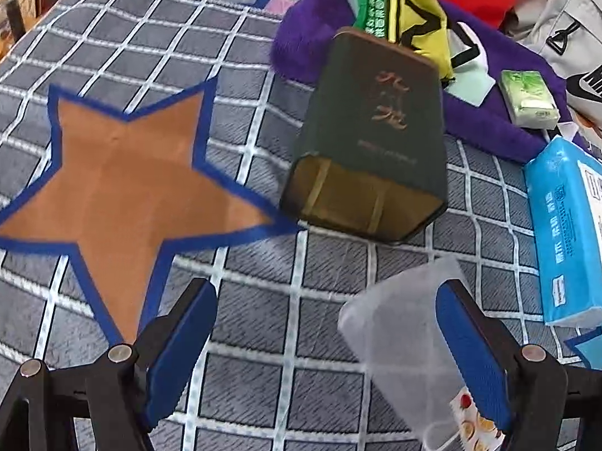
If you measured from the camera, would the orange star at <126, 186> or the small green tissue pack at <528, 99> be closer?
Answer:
The orange star.
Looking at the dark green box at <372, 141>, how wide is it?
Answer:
About 7.8 cm.
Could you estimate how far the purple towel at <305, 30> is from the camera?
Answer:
About 22.3 cm.
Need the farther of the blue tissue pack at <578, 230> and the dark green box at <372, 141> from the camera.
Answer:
The blue tissue pack.
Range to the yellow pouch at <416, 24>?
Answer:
About 27.7 cm.
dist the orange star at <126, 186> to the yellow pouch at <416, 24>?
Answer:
About 26.7 cm.
